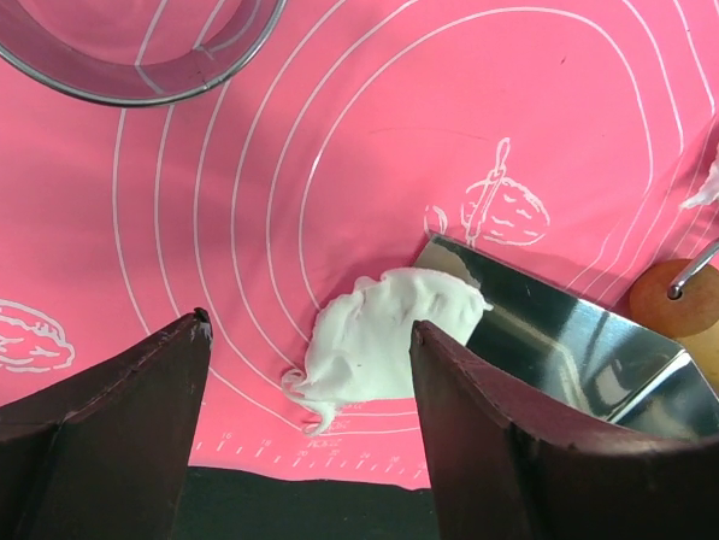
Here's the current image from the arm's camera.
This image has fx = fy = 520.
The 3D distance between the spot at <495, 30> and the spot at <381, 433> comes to 18.4 cm.
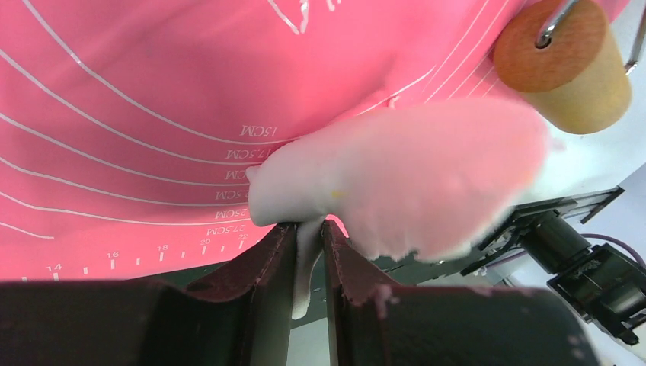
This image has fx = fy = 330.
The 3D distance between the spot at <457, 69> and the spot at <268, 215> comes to 10.9 cm.
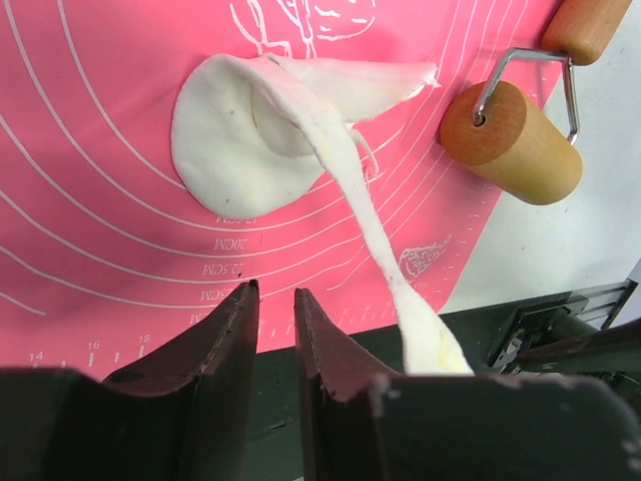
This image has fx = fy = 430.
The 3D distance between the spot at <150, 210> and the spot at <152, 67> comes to 4.7 cm.
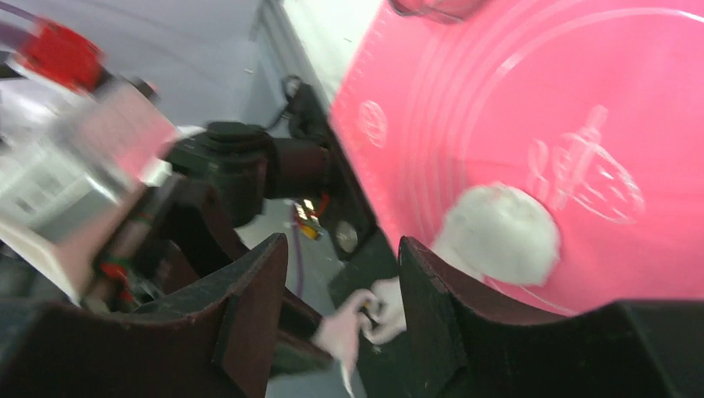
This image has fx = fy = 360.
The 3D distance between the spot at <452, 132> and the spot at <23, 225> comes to 22.4 cm.
